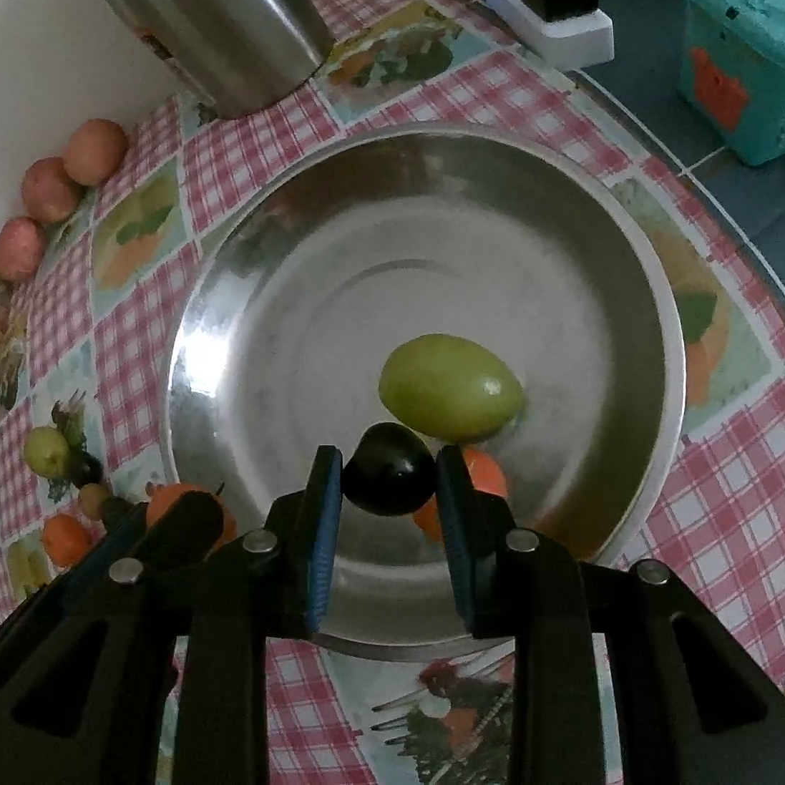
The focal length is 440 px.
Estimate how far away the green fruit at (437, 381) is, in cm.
16.1
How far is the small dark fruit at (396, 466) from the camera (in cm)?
12.1
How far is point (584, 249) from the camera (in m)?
0.163
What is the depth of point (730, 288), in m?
0.148
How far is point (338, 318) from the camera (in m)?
0.214
